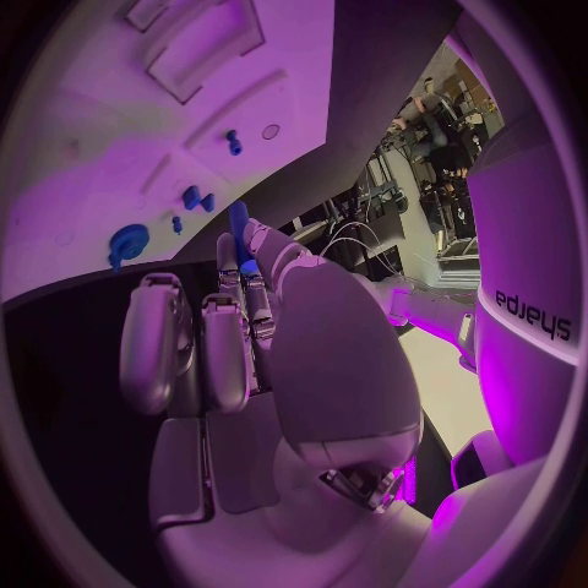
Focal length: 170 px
The spot at <177, 245> sits 30.0 centimetres from the camera.
Behind the spot at <197, 206>, at a greater camera distance, sits the spot at <393, 211>, by 109.5 centimetres.
The spot at <303, 170> appears at a camera distance of 31.9 centimetres.
Between the spot at <354, 254> and the spot at <156, 206>, the more distant from the lens is the spot at <354, 254>.
